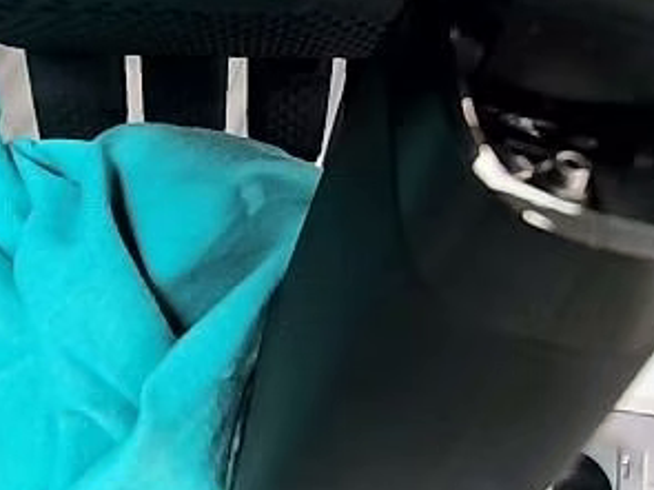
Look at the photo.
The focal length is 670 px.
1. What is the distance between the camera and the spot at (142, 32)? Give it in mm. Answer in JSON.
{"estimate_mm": 77}
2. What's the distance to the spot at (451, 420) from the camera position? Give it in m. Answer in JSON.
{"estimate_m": 0.069}
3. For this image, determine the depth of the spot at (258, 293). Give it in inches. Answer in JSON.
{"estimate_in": 3.4}
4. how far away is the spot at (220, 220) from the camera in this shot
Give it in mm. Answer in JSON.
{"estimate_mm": 92}
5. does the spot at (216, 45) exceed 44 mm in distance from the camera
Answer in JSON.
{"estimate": true}
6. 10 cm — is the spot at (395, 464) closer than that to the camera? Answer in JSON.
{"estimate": true}
